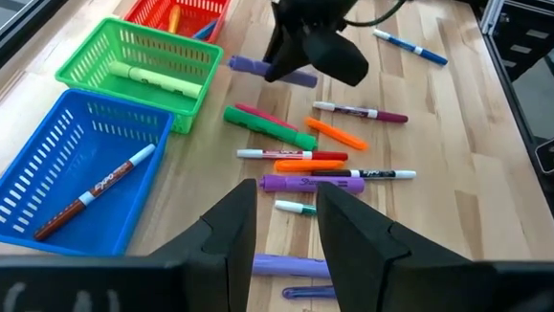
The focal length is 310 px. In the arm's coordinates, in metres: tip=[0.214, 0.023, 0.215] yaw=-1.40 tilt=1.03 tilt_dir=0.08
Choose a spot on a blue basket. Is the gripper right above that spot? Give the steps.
Blue basket: pixel (97, 128)
Spot straight below the gripper: below the picture
Offset right in the picture ≈ -0.173 m
Offset up in the picture ≈ 0.176 m
Picture right, in the arm's axes = (cos(yaw), sin(yaw)) = (cos(-1.40), sin(-1.40)) = (0.170, -0.985)
Picture up, in the arm's axes = (-sin(yaw), cos(yaw)) = (0.985, 0.170)
Move = offset right * picture right + offset up * picture up = -0.173 * (0.170, -0.985) + 0.176 * (0.985, 0.170) = (0.144, 0.200) m
Goal = tip + move = (0.214, 0.023) + (0.144, 0.200) = (0.358, 0.223) m
Distance to move = sqrt(0.144^2 + 0.200^2) = 0.246 m
Lined up (within 0.02 m)? 0.246 >= 0.02, so no
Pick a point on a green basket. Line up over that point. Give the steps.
Green basket: pixel (159, 52)
Spot straight below the gripper: below the picture
Offset right in the picture ≈ -0.125 m
Offset up in the picture ≈ 0.288 m
Picture right, in the arm's axes = (cos(yaw), sin(yaw)) = (cos(-1.40), sin(-1.40)) = (0.170, -0.985)
Picture up, in the arm's axes = (-sin(yaw), cos(yaw)) = (0.985, 0.170)
Move = offset right * picture right + offset up * picture up = -0.125 * (0.170, -0.985) + 0.288 * (0.985, 0.170) = (0.262, 0.172) m
Goal = tip + move = (0.214, 0.023) + (0.262, 0.172) = (0.476, 0.195) m
Distance to move = sqrt(0.262^2 + 0.172^2) = 0.313 m
Lined up before the move (within 0.02 m)? 0.313 >= 0.02, so no
